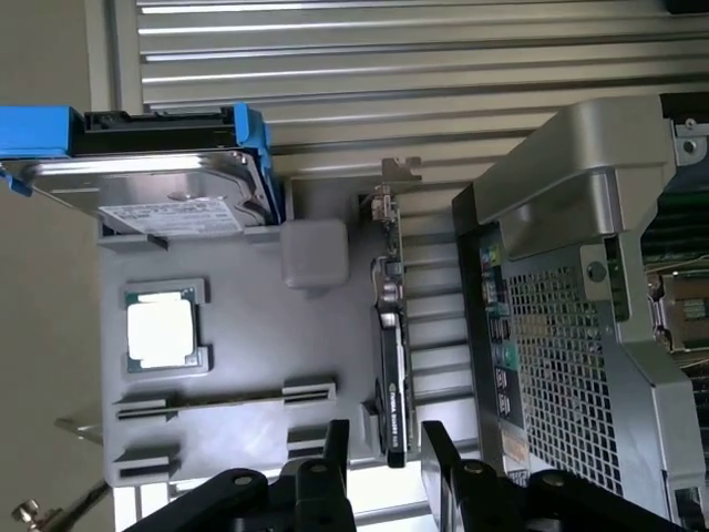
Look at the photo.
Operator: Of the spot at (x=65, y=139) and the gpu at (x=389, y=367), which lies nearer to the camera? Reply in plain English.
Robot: Depth-wise, of the spot at (x=65, y=139) and the gpu at (x=389, y=367), the nearer is the spot at (x=65, y=139).
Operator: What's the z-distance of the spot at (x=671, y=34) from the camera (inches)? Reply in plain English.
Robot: Measured from the camera, the spot at (x=671, y=34) is 15.1 in away.
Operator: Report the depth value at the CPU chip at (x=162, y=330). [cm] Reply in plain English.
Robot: In this image, the depth of the CPU chip at (x=162, y=330) is roughly 29.1 cm.
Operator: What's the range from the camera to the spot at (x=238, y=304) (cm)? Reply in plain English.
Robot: Relative to the camera, the spot at (x=238, y=304) sits at a depth of 31.0 cm.
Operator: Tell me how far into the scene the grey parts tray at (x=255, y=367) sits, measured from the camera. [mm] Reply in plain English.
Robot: From where the picture was taken, the grey parts tray at (x=255, y=367) is about 307 mm away.
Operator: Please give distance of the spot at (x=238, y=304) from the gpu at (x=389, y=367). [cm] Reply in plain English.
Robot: As the crow flies, the spot at (x=238, y=304) to the gpu at (x=389, y=367) is 12.5 cm.
